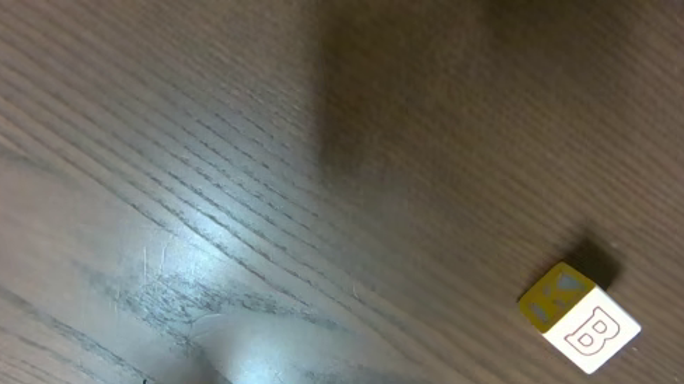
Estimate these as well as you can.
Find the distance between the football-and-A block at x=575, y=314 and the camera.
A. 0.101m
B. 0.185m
B.
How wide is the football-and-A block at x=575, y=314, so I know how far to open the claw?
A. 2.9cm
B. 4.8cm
A.
